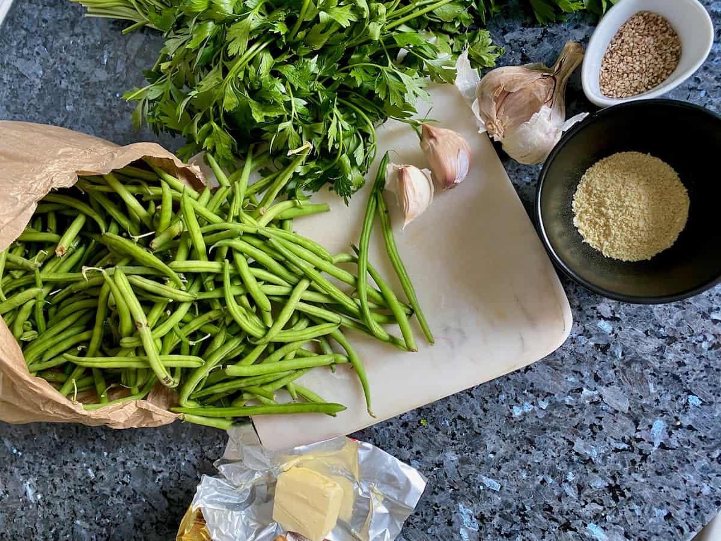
Planning a pinch grasp on the white marble cutting board near (449,281): how wide is it?
19 centimetres
Measure the green bean near (365,249) for me, longest side.
11 centimetres
Checking: how far is the green bean near (365,249) from my camera right now?
47 centimetres
Work out how far the white marble cutting board near (449,281) is from the camera's viewpoint.
48 centimetres
